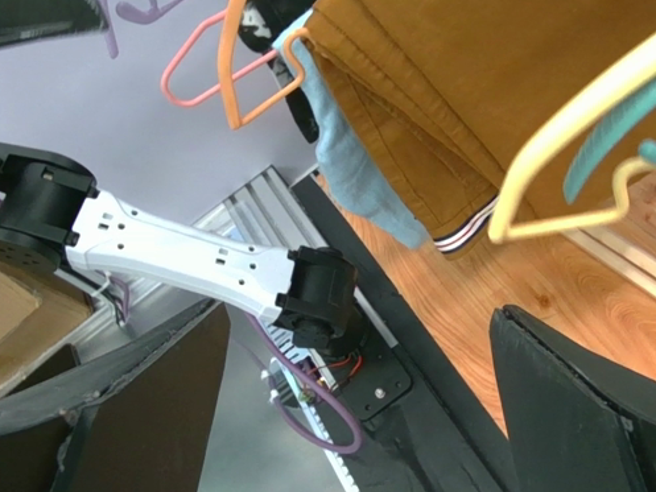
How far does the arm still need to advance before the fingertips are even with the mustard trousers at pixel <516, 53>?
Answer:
244 millimeters
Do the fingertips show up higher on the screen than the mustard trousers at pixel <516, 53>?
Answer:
no
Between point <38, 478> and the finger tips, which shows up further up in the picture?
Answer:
the finger tips
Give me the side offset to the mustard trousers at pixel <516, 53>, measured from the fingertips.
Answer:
right 101 millimeters
